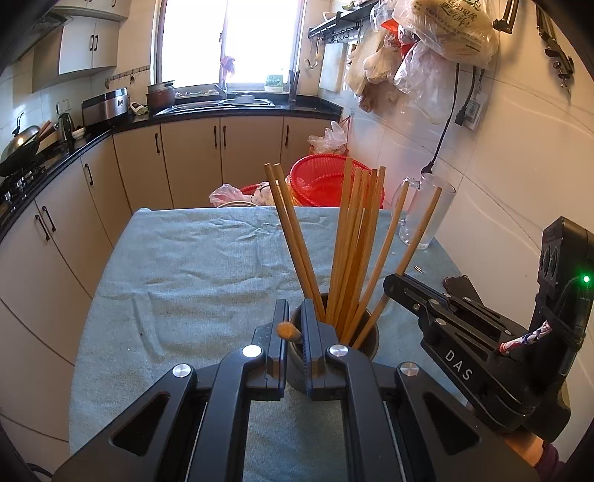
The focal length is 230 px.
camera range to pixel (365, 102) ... 802 millimeters
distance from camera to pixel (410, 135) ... 652 millimeters
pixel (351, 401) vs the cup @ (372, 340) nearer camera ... pixel (351, 401)
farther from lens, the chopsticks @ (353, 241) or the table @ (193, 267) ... the table
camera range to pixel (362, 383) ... 63 millimeters
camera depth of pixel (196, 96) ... 1315 millimeters
